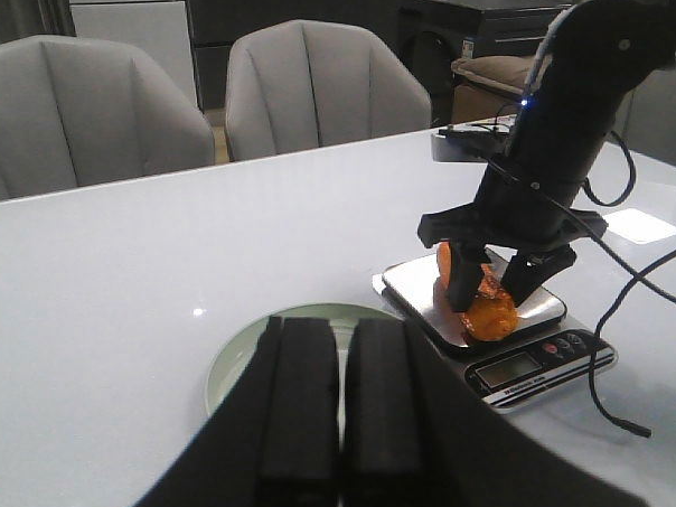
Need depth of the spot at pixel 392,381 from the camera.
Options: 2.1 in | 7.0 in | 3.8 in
3.8 in

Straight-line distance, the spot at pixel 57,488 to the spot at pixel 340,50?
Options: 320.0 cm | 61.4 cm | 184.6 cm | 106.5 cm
106.5 cm

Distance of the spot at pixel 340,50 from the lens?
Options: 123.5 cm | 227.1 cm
123.5 cm

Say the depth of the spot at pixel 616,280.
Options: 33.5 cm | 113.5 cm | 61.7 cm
61.7 cm

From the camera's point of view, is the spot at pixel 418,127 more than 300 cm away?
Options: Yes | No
No

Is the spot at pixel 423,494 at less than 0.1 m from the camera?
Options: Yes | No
Yes

